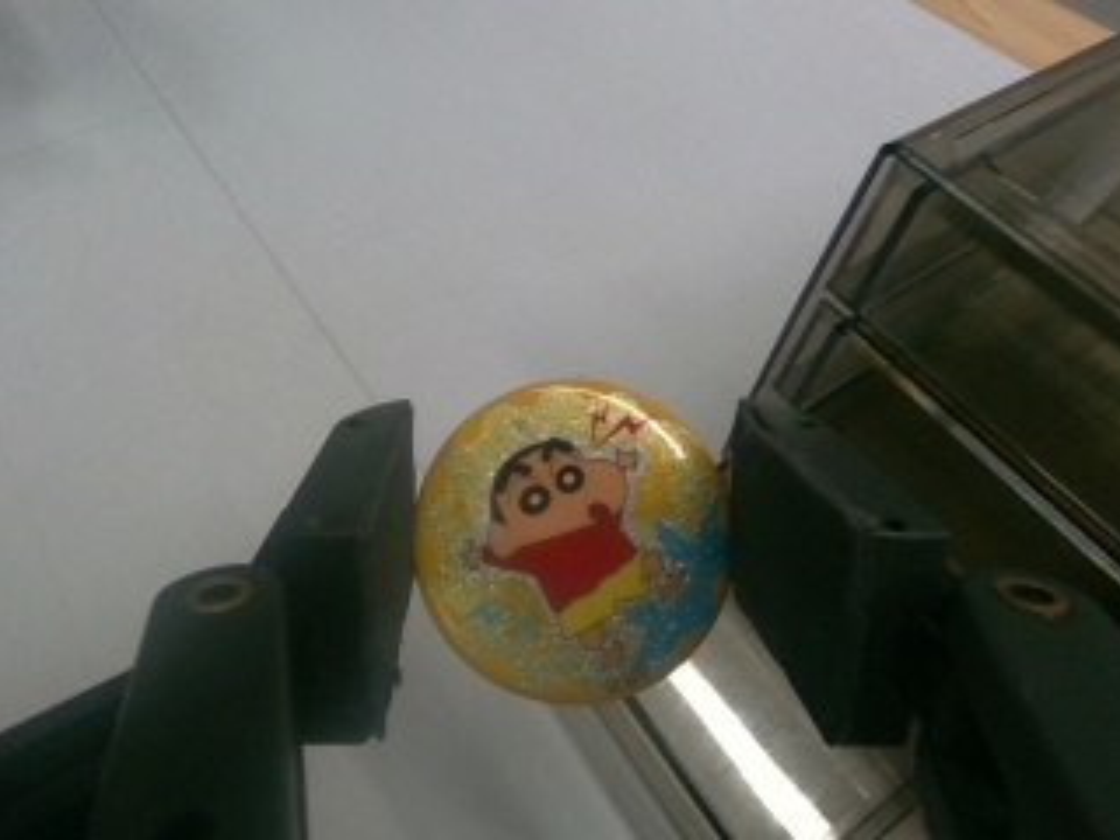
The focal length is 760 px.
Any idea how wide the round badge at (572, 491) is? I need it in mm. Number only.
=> 35
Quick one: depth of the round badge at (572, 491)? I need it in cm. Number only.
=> 8.6
